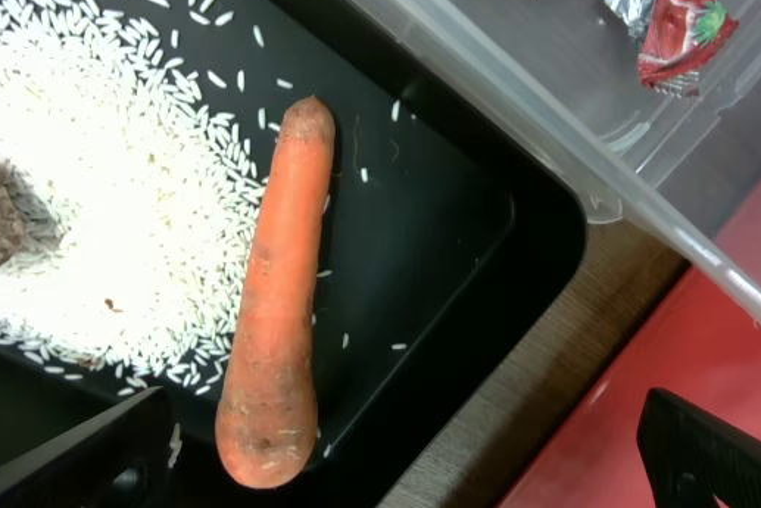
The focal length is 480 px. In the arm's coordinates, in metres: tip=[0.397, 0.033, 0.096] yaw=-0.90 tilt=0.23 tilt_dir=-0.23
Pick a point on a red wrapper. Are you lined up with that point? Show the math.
Red wrapper: pixel (694, 27)
Spot straight below the gripper: (364, 248)
Offset right in the picture ≈ 0.108 m
Offset up in the picture ≈ 0.083 m
Picture right, in the arm's axes = (cos(yaw), sin(yaw)) = (cos(-0.90), sin(-0.90)) = (0.622, -0.783)
Picture up, in the arm's axes = (-sin(yaw), cos(yaw)) = (0.783, 0.622)
Move = offset right * picture right + offset up * picture up = 0.108 * (0.622, -0.783) + 0.083 * (0.783, 0.622) = (0.132, -0.033) m
New position = tip + move = (0.397, 0.033) + (0.132, -0.033) = (0.529, 0.000) m
Length of the move = sqrt(0.132^2 + (-0.033)^2) = 0.136 m
Lined up (within 0.02 m)? 0.136 >= 0.02, so no
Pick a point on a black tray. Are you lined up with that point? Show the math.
Black tray: pixel (455, 236)
Spot straight below the gripper: (364, 248)
Offset right in the picture ≈ 0.037 m
Offset up in the picture ≈ 0.004 m
Picture right, in the arm's axes = (cos(yaw), sin(yaw)) = (cos(-0.90), sin(-0.90)) = (0.622, -0.783)
Picture up, in the arm's axes = (-sin(yaw), cos(yaw)) = (0.783, 0.622)
Move = offset right * picture right + offset up * picture up = 0.037 * (0.622, -0.783) + 0.004 * (0.783, 0.622) = (0.026, -0.026) m
New position = tip + move = (0.397, 0.033) + (0.026, -0.026) = (0.423, 0.007) m
Length of the move = sqrt(0.026^2 + (-0.026)^2) = 0.037 m
Lined up (within 0.02 m)? 0.037 >= 0.02, so no
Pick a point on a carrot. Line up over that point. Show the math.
Carrot: pixel (265, 427)
Spot straight below the gripper: (364, 248)
Offset right in the picture ≈ -0.039 m
Offset up in the picture ≈ -0.055 m
Picture right, in the arm's axes = (cos(yaw), sin(yaw)) = (cos(-0.90), sin(-0.90)) = (0.622, -0.783)
Picture up, in the arm's axes = (-sin(yaw), cos(yaw)) = (0.783, 0.622)
Move = offset right * picture right + offset up * picture up = -0.039 * (0.622, -0.783) + (-0.055) * (0.783, 0.622) = (-0.067, -0.004) m
New position = tip + move = (0.397, 0.033) + (-0.067, -0.004) = (0.330, 0.029) m
Length of the move = sqrt((-0.067)^2 + (-0.004)^2) = 0.067 m
Lined up before the move (within 0.02 m)? 0.067 >= 0.02, so no
